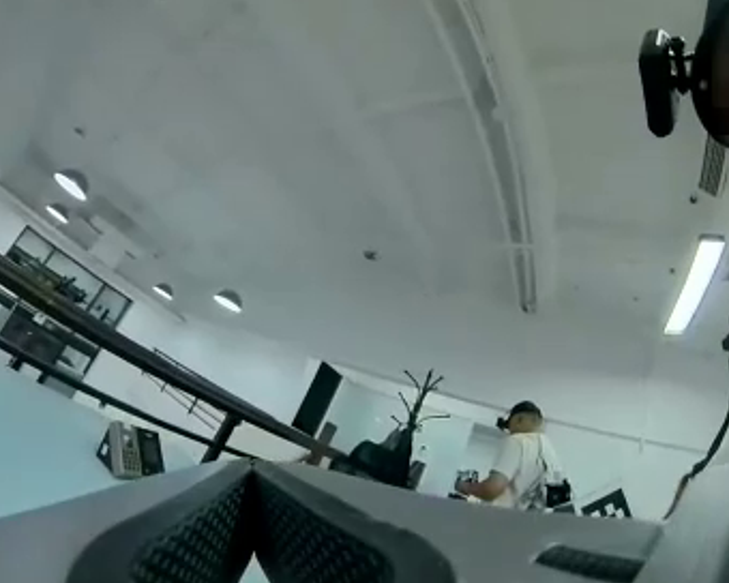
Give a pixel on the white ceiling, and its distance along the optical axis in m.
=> (281,3), 2.0 m
